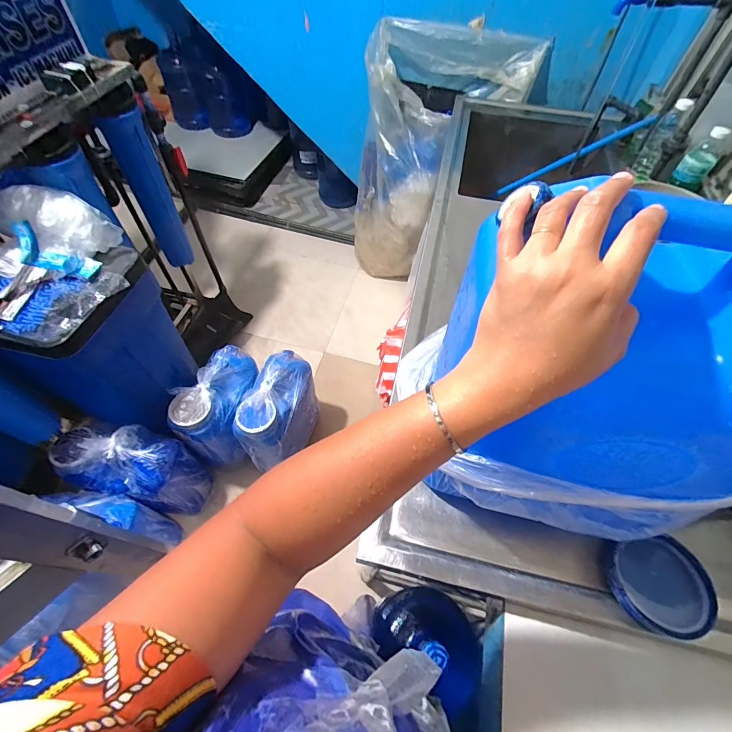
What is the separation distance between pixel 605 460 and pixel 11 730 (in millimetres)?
401

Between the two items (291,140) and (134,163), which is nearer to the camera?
(134,163)

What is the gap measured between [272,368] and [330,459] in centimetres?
96.0

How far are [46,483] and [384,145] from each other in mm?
1641

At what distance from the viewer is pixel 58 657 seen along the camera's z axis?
0.605ft

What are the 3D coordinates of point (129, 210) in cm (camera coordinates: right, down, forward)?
(-88.4, -58.3, 138.0)

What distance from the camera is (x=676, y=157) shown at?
0.878m

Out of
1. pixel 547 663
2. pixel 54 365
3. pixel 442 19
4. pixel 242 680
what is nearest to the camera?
pixel 242 680

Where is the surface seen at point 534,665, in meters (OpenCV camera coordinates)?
(0.212, 0.378, 0.465)

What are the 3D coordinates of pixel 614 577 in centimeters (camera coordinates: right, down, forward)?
(32.0, 27.2, 47.6)

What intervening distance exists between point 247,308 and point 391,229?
30.36 inches

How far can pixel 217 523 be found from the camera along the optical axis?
27.2 cm

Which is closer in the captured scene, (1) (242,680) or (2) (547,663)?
(1) (242,680)

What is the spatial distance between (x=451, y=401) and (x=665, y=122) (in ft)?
3.639

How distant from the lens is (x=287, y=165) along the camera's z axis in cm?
249.2

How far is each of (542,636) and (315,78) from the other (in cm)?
233.8

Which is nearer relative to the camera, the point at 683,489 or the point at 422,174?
the point at 683,489

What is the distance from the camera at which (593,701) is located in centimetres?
44.2

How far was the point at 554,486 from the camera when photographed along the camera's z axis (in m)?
0.375

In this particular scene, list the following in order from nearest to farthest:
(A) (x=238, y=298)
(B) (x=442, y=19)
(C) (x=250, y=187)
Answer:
(B) (x=442, y=19)
(A) (x=238, y=298)
(C) (x=250, y=187)

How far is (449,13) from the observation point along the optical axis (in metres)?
1.330

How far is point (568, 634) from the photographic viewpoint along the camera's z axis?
47.4 cm

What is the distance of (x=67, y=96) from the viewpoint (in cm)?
86.0
